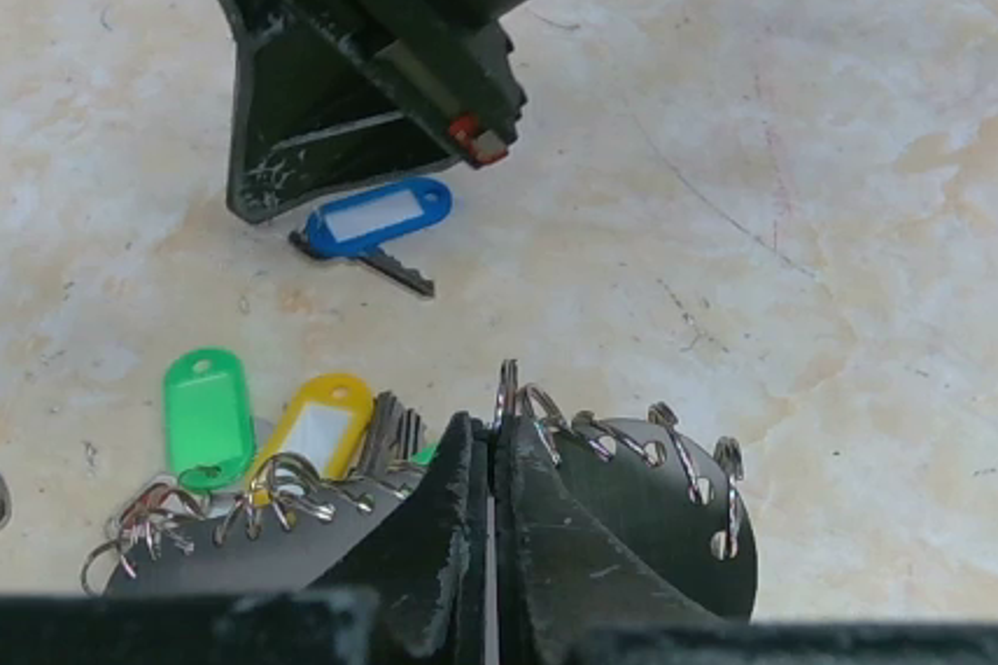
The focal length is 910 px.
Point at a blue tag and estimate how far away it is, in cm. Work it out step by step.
Position in the image: (350, 227)
Edge pixels: (311, 242), (447, 188)
Apparent size = sqrt((447 - 311)^2 + (242 - 188)^2) = 146 px
True size ≈ 4.8 cm
Distance = focal length * true size / apparent size = 910 * 4.8 / 146 = 29.9 cm
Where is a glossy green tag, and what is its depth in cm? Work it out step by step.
Position in the image: (206, 397)
Edge pixels: (167, 424), (250, 415)
Apparent size = sqrt((250 - 167)^2 + (424 - 415)^2) = 83 px
True size ≈ 2.2 cm
Distance = focal length * true size / apparent size = 910 * 2.2 / 83 = 24.1 cm
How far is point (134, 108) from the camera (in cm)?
33.6
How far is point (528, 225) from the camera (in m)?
0.291
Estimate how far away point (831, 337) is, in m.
0.259
